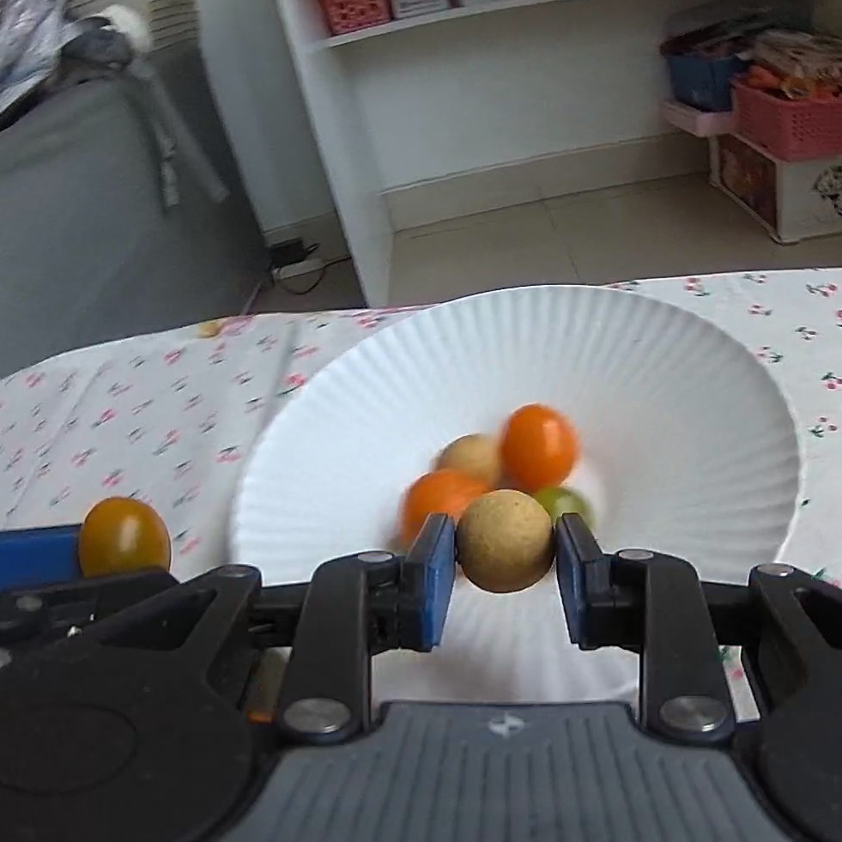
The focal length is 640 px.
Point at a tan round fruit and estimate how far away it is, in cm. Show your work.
Location: (506, 527)
Edge pixels: (501, 489), (507, 592)
Span in pixels = sqrt((507 - 501)^2 + (592 - 489)^2) = 103 px
Physical span: about 2.4 cm
Depth = focal length * physical span / span in pixels = 640 * 2.4 / 103 = 14.9 cm
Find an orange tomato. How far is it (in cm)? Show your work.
Location: (540, 446)
Edge pixels: (510, 417), (567, 475)
Span in pixels = sqrt((567 - 510)^2 + (475 - 417)^2) = 81 px
Physical span: about 3.2 cm
Depth = focal length * physical span / span in pixels = 640 * 3.2 / 81 = 25.3 cm
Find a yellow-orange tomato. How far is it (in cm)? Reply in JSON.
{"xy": [124, 535], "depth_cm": 14.9}
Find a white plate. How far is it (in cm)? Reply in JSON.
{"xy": [687, 469], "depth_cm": 23.0}
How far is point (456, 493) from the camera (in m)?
0.219
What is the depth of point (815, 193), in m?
0.977
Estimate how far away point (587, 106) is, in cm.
123.4
